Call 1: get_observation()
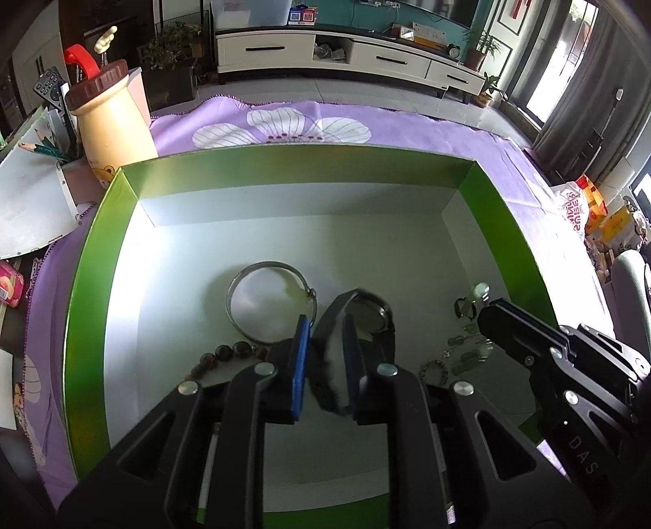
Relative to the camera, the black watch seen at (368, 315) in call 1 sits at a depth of 142 millimeters.
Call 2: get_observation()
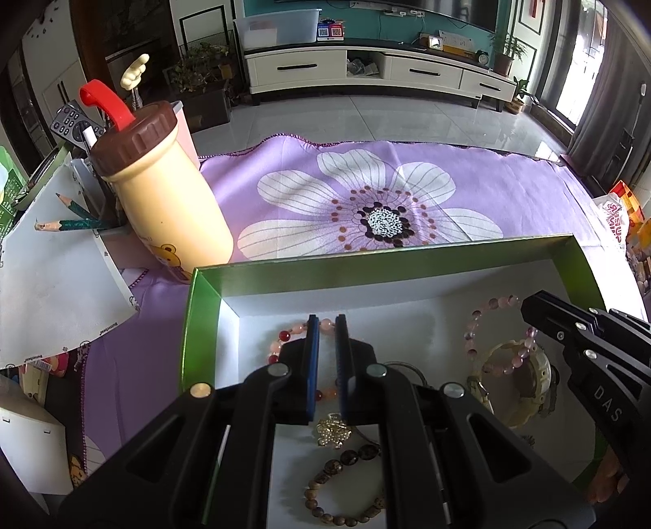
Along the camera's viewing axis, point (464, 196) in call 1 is 191 millimeters out.
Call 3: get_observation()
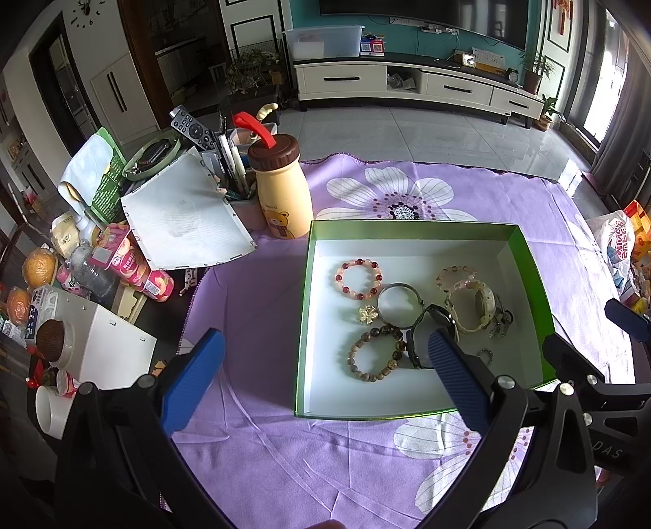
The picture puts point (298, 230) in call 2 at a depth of 226 millimeters.
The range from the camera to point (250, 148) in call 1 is 139 millimeters.
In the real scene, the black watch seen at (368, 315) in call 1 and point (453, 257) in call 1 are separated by 115 millimeters, point to point.
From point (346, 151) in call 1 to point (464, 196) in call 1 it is 115 millimeters.
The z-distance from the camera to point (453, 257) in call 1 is 204 millimeters.
